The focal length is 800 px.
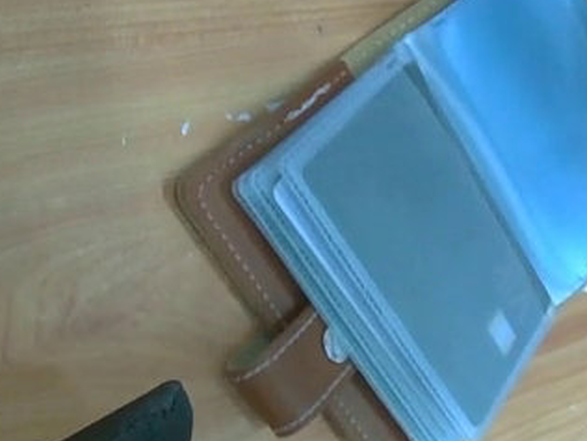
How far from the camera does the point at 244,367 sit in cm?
18.7

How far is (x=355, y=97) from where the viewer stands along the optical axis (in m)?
0.201

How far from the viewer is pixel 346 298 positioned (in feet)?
0.636

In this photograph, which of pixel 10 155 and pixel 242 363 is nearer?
pixel 10 155

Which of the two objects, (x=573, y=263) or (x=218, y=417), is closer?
(x=218, y=417)

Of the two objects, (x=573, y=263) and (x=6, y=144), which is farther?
(x=573, y=263)

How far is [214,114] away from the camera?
0.646 ft

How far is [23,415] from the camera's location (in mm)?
171

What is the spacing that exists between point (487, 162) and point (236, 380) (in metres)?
0.096

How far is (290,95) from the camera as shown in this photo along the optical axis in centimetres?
20.7

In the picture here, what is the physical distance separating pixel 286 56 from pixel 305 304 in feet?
0.203

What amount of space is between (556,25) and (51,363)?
0.172 m

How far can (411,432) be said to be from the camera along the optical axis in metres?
0.204

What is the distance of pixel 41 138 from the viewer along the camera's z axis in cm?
17.7

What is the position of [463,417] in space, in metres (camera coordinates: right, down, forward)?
(0.045, 0.052, 0.206)

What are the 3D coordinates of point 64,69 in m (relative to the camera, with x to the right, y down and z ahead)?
(-0.047, -0.031, 0.180)

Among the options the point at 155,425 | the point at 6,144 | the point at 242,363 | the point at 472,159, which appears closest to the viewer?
the point at 155,425

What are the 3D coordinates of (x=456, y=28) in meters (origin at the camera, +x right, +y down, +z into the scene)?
(0.045, -0.052, 0.223)

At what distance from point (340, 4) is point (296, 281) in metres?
0.075

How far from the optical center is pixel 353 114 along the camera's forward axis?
19.9 cm

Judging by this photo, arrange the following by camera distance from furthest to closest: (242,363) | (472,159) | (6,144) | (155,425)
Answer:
(472,159)
(242,363)
(6,144)
(155,425)

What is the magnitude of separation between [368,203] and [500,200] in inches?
2.01

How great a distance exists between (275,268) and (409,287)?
0.113ft
